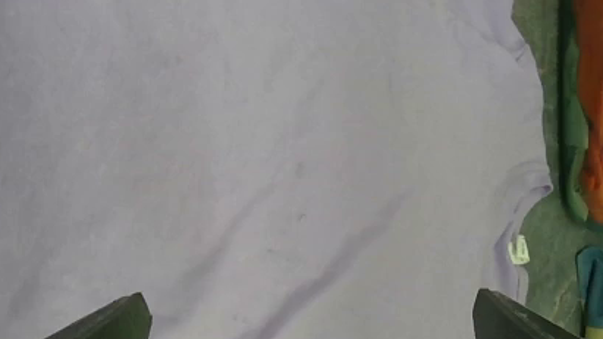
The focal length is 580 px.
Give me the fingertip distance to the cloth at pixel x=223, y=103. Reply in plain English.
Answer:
8.4 inches from the fingertips.
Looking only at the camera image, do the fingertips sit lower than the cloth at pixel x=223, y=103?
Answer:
Yes.
